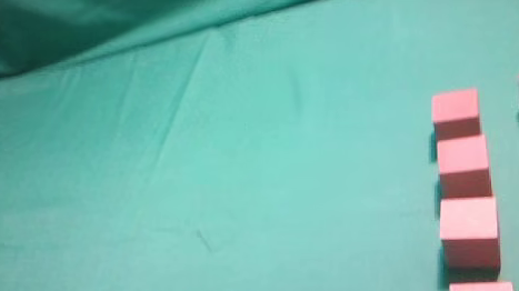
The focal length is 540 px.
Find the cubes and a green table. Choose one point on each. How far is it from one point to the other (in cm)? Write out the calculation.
Cubes: pixel (468, 233), depth ≈ 31.3 cm
Green table: pixel (86, 270), depth ≈ 46.9 cm
Gap across the image ≈ 26.1 cm
Depth gap = 46.9 - 31.3 = 15.6 cm
Straight-line distance = sqrt(gap across the image^2 + depth gap^2) = sqrt(26.1^2 + 15.6^2) = 30.4 cm
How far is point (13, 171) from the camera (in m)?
0.658
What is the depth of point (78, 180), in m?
0.581
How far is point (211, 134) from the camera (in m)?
0.533
